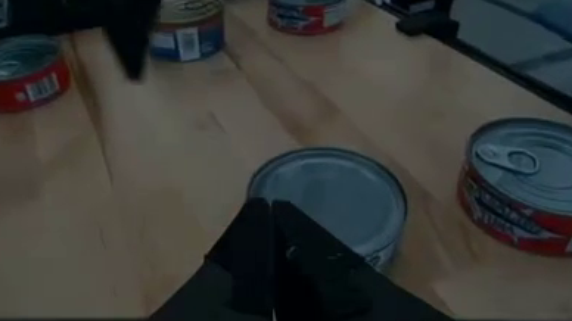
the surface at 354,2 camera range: 56 centimeters
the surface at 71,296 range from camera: 25 centimeters
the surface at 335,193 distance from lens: 26 centimeters
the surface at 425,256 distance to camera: 27 centimeters
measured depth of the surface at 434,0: 72 centimeters
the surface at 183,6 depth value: 45 centimeters
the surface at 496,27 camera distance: 242 centimeters
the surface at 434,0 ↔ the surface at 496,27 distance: 192 centimeters
